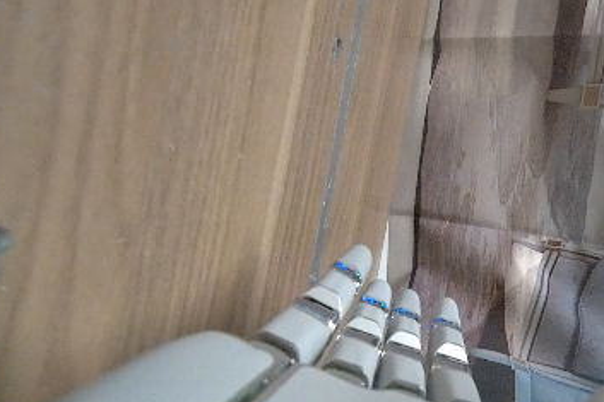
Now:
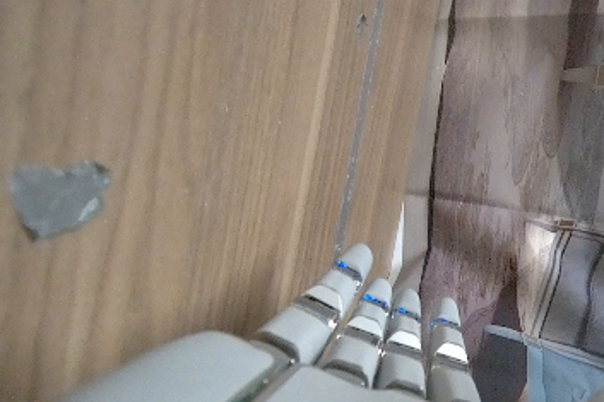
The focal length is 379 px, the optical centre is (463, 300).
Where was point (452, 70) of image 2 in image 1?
[437, 90]
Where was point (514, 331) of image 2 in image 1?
[501, 354]
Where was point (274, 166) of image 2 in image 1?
[234, 202]
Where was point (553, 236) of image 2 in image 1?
[541, 257]
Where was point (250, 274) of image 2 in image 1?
[206, 316]
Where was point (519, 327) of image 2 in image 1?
[506, 350]
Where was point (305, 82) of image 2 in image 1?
[271, 111]
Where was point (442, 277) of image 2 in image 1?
[427, 299]
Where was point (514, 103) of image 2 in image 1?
[500, 123]
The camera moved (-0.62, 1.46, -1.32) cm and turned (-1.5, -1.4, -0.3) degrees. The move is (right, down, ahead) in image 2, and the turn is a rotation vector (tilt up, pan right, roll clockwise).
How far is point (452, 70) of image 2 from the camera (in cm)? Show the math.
Same point in image 1: (437, 90)
Lens distortion: small, but non-square pixels can throw off triangulation
Depth by eye ≈ 54.7 cm
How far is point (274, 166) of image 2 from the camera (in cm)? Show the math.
Same point in image 1: (234, 202)
Lens distortion: small, but non-square pixels can throw off triangulation
Depth by eye ≈ 18.5 cm
